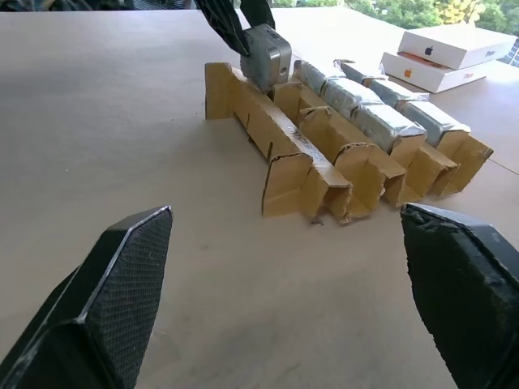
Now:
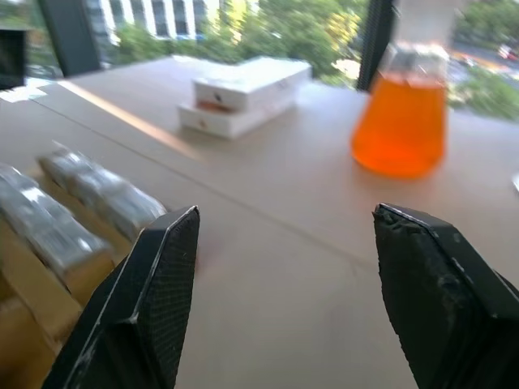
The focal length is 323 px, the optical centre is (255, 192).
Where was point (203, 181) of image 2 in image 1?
hidden
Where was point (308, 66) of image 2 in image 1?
[513, 37]
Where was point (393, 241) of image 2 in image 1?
on the gripper
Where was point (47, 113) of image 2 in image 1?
hidden
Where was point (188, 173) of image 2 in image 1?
hidden
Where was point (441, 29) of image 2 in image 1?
out of view
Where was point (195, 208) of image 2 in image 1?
on the gripper
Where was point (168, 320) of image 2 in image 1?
on the gripper
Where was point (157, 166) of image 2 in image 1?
hidden
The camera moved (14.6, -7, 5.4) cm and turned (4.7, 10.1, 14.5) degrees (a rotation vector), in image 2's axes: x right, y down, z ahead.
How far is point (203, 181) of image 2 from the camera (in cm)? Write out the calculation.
Match in image 1: hidden, so can't triangulate
Estimated depth ≈ 32.3 cm
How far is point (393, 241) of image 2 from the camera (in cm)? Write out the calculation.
Match in image 1: it moves with the camera, so can't triangulate
Estimated depth ≈ 8.4 cm
